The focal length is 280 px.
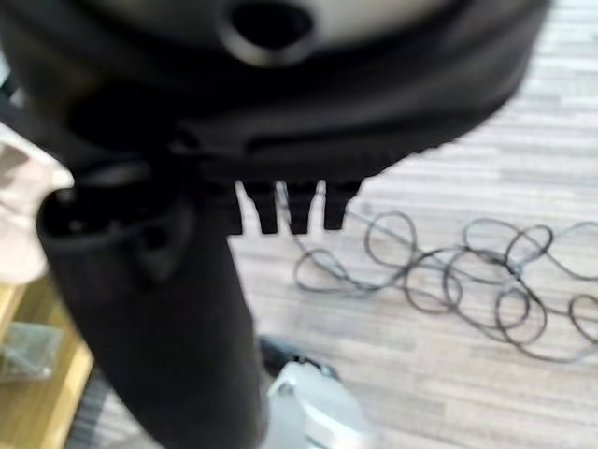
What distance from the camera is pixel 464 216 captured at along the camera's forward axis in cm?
57.5

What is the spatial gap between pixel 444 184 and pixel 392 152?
624 mm

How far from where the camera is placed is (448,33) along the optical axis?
1.67 inches

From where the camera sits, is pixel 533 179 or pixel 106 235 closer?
pixel 106 235

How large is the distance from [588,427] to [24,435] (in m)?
0.927

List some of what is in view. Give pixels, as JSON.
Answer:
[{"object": "floor", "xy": [486, 186]}]

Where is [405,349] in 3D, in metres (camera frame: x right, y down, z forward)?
(0.193, 0.213, 0.510)

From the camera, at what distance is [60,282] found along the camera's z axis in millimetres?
66

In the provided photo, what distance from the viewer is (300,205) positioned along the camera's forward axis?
104 millimetres

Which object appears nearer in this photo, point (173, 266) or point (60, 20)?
point (60, 20)

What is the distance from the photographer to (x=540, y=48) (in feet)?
2.235

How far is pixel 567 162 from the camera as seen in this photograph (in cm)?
57.4

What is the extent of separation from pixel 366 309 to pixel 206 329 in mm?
505

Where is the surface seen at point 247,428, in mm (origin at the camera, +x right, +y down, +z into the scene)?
(-20, 78, 111)

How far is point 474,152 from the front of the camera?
0.619 meters

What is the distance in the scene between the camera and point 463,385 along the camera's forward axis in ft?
1.554

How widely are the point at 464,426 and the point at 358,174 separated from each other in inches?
22.28

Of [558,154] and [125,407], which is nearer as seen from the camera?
[125,407]
